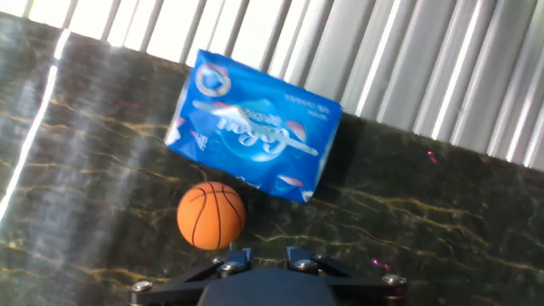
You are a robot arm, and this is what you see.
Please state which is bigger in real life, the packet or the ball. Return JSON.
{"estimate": "packet"}
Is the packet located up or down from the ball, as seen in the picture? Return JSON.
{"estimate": "up"}
